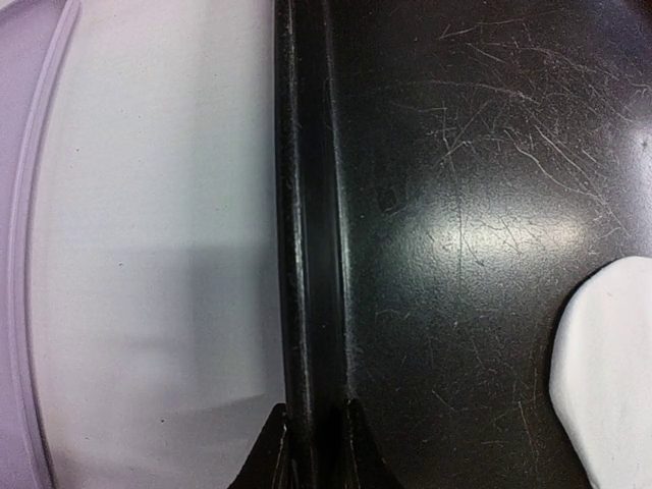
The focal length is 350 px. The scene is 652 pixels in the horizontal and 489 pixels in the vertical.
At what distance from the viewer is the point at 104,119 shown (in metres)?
0.118

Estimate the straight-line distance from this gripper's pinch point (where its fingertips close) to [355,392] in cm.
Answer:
1.4

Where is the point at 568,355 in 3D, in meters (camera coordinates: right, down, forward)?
(0.083, 0.038, 0.088)

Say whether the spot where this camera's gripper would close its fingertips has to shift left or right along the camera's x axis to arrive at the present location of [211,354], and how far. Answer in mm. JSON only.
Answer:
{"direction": "left", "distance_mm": 33}

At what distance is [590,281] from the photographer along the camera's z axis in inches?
3.53

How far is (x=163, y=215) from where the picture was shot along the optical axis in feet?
0.363

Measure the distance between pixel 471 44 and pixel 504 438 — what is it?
13.8 centimetres

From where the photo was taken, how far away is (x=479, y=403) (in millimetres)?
93

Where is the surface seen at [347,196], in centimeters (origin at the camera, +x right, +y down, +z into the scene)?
(1.0, -1.3, 10.4)

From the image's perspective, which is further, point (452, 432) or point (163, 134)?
point (163, 134)

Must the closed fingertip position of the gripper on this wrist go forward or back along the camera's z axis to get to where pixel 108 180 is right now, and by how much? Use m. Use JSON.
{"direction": "forward", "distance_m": 0.022}

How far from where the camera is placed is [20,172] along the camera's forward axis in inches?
4.50

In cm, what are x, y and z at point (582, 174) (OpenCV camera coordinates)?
(9.3, -2.3, 9.6)

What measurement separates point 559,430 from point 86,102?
22.7 cm

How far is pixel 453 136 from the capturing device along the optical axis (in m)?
0.102

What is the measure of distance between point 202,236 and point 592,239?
0.435 ft

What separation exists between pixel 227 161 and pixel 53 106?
0.335 feet

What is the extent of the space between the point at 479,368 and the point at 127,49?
18.3cm

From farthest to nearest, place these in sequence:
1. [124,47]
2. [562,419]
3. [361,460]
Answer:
1. [124,47]
2. [562,419]
3. [361,460]

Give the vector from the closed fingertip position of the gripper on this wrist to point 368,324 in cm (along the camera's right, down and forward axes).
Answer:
(1.6, -2.8, 0.7)

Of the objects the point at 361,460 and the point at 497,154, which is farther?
the point at 497,154

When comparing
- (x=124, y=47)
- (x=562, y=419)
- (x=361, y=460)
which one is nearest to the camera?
(x=361, y=460)

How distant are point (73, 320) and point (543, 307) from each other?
0.169m

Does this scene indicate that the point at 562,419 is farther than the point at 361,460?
Yes

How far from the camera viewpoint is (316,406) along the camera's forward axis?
0.082 m

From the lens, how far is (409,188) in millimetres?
102

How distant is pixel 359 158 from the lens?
104 millimetres
